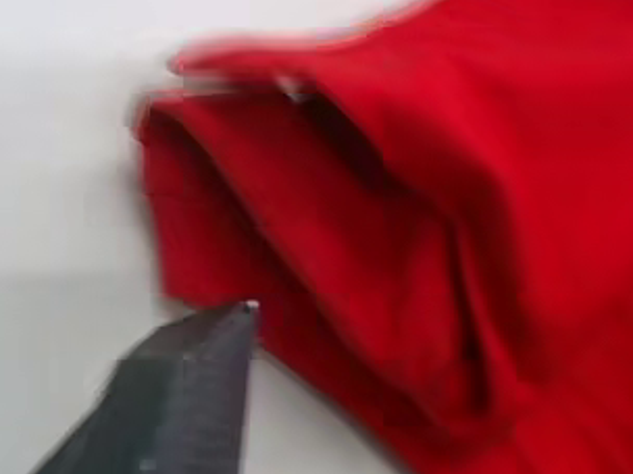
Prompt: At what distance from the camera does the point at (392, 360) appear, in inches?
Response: 4.8 in

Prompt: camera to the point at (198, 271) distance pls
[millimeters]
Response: 139 mm

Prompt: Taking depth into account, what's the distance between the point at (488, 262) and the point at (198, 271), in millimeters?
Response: 48 mm

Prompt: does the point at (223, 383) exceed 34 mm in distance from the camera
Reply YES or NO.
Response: YES

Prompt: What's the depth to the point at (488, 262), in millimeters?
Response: 127 mm

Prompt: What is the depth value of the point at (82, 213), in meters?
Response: 0.139 m

